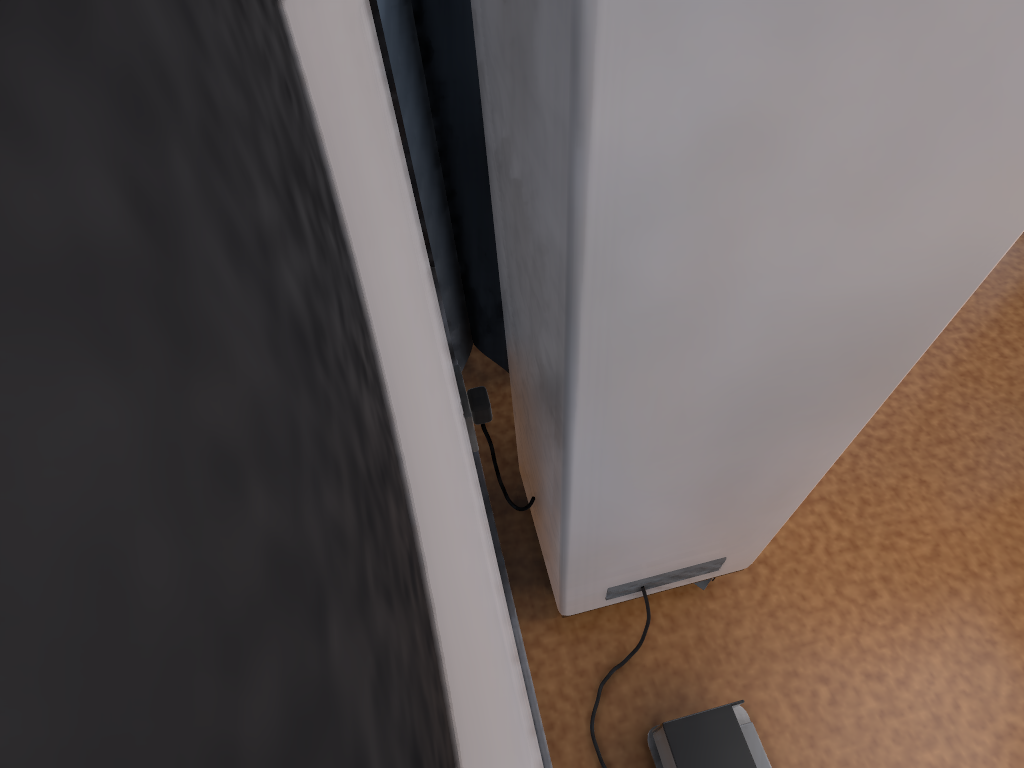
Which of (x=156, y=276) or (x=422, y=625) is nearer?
(x=156, y=276)

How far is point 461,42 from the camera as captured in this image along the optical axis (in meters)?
0.734

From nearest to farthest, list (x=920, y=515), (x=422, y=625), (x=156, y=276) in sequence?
(x=156, y=276), (x=422, y=625), (x=920, y=515)

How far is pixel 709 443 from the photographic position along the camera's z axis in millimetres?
531

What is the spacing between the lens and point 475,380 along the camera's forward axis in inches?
51.15

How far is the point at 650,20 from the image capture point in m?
0.222

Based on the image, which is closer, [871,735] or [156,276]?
[156,276]

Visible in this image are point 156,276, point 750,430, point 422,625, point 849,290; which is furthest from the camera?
point 422,625

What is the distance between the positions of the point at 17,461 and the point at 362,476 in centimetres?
47.9

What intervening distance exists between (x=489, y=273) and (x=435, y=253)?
10.8 cm

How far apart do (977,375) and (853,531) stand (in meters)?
0.495

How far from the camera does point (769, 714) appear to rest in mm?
895

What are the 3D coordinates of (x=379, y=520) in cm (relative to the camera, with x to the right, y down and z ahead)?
(-15.2, 15.7, 67.3)

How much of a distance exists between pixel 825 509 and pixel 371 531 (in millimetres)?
866

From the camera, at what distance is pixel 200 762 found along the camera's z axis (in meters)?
0.214

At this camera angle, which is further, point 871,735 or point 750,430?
point 871,735

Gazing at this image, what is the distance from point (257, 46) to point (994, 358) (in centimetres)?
147.8

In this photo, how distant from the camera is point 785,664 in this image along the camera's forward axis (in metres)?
0.934

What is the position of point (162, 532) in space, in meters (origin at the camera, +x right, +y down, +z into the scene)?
(-0.134, 0.057, 0.224)

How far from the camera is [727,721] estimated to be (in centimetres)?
79.3

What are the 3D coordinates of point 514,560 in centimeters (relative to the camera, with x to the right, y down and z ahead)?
(0.5, 31.9, 105.8)

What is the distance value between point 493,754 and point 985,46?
0.363 m

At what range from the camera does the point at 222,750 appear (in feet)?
0.758
